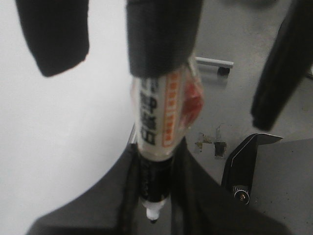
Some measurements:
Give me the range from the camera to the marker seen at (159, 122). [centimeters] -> 8.7 centimeters
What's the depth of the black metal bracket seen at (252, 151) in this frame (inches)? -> 36.5 inches
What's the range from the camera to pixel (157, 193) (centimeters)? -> 10.9 centimeters
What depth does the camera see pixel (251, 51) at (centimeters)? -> 129.2 centimeters
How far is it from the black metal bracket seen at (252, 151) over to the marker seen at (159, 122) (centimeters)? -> 93.1 centimeters
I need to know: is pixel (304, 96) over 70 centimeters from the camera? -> yes
